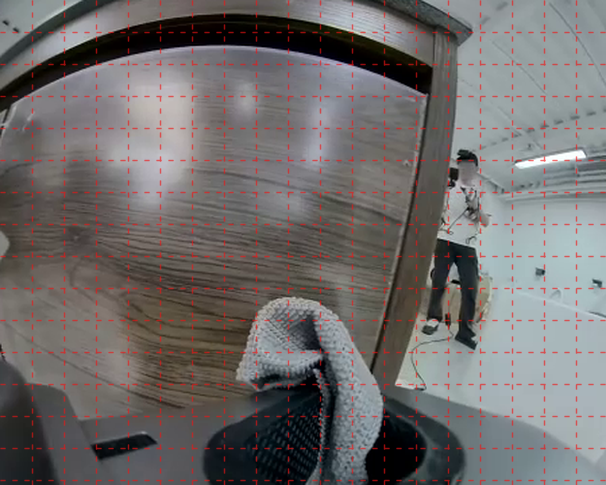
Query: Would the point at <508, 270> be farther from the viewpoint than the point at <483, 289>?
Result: yes
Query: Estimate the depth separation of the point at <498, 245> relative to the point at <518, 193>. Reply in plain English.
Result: With the point at <518, 193> set to zero depth, the point at <498, 245> sits at 0.58 m.
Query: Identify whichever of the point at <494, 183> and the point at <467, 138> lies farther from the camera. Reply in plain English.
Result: Of the two, the point at <494, 183> and the point at <467, 138>, the farther is the point at <494, 183>.
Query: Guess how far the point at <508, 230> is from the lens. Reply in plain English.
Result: From the lens, the point at <508, 230> is about 3.05 m away.
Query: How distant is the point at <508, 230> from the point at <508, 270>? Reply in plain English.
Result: Between the point at <508, 270> and the point at <508, 230>, the distance is 0.90 m.
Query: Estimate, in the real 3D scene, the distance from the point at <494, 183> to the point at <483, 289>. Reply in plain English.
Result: The point at <494, 183> and the point at <483, 289> sit about 2.96 m from each other.
